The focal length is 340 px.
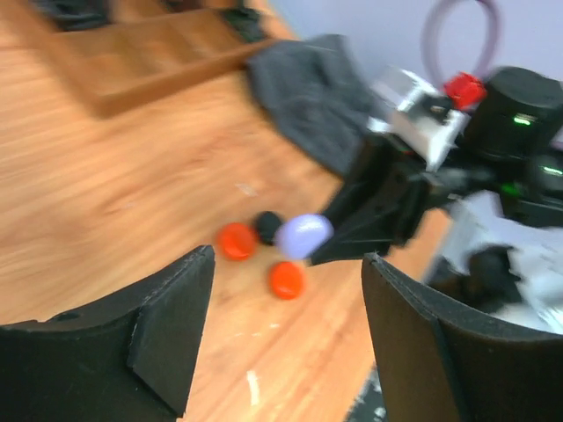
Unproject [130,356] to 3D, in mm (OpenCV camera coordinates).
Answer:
(-34, 31, 74)

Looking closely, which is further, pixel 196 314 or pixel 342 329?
pixel 342 329

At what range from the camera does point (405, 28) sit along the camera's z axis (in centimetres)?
69.2

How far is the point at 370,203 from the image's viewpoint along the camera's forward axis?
0.29 meters

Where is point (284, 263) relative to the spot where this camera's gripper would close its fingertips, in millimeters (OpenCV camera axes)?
(-2, 44, 287)

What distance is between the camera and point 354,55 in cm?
77.6

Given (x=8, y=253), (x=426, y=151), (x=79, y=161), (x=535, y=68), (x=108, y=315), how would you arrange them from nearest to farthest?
(x=108, y=315)
(x=426, y=151)
(x=8, y=253)
(x=79, y=161)
(x=535, y=68)

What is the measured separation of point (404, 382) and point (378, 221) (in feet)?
0.70

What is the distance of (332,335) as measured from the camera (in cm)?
44.7

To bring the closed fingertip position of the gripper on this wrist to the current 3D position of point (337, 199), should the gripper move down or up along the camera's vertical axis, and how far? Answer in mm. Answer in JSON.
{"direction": "up", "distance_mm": 32}

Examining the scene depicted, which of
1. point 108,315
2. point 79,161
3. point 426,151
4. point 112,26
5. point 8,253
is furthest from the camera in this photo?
point 112,26

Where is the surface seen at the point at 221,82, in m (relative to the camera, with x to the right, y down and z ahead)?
(-0.106, -0.214, 0.555)

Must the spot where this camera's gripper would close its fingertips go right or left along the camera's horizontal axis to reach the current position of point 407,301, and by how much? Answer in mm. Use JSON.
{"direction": "right", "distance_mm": 33}

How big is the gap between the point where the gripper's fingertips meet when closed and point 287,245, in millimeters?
151

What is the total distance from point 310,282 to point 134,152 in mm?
280

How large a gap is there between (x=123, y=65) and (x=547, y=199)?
20.31 inches

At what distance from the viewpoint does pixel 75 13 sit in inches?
15.26

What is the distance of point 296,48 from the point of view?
0.59 metres

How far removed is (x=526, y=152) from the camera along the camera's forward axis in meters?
0.29

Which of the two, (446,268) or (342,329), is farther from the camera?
(446,268)

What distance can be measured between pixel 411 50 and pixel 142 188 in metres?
0.61

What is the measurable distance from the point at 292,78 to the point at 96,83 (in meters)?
0.29

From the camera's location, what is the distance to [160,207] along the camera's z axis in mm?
403

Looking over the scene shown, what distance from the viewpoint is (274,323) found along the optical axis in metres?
0.41

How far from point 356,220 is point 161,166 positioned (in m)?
0.26

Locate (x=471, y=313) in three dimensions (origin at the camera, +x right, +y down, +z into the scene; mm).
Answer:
(45, 24, 83)

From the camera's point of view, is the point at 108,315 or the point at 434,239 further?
the point at 434,239
